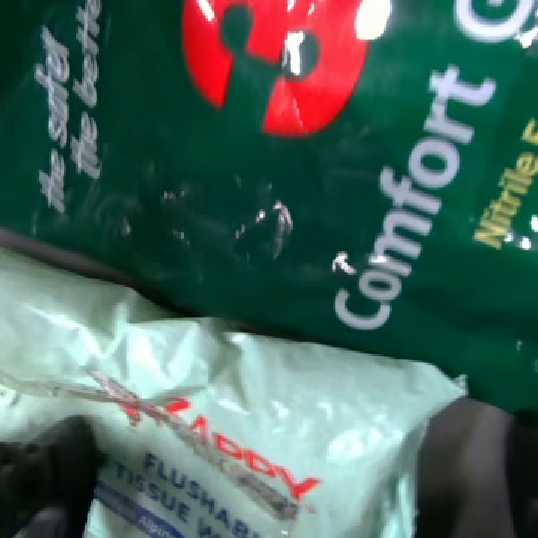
Determine if the glossy green plastic packet located at (450, 184) is positioned left of the end effector. No
Camera-to-glossy green plastic packet located at (450, 184) range? (in centimeters) Around 7.5 centimetres
how about the glossy green plastic packet located at (450, 184), up or down from the tool axis in the gripper cam? Up
